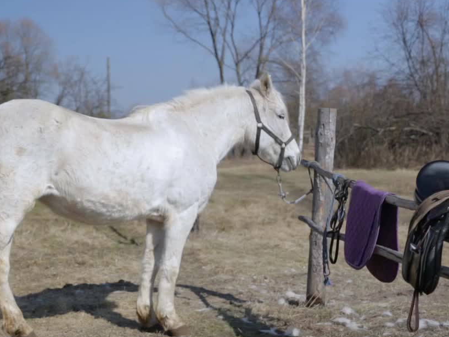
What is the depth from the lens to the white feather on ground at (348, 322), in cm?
447.3
